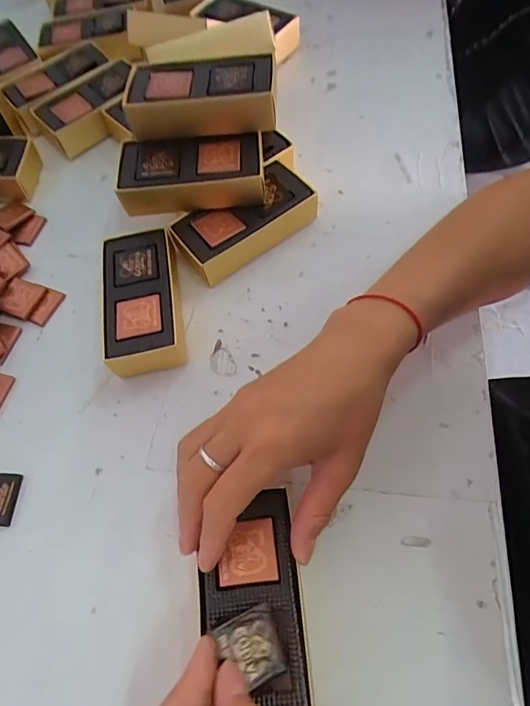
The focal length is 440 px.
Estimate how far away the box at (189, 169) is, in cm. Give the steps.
Edge pixels: (116, 181), (263, 170)
Physical size ≈ 11.9 cm
Size in the image = √((263 − 116)² + (181 − 170)²) = 147 px
Depth = focal length × physical size ÷ size in the image = 440 × 11.9 ÷ 147 = 35.6 cm
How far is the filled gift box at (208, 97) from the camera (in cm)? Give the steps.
Edge pixels: (123, 105), (275, 91)
Physical size ≈ 12.0 cm
Size in the image = √((275 − 123)² + (105 − 91)²) = 153 px
Depth = focal length × physical size ÷ size in the image = 440 × 12.0 ÷ 153 = 34.5 cm
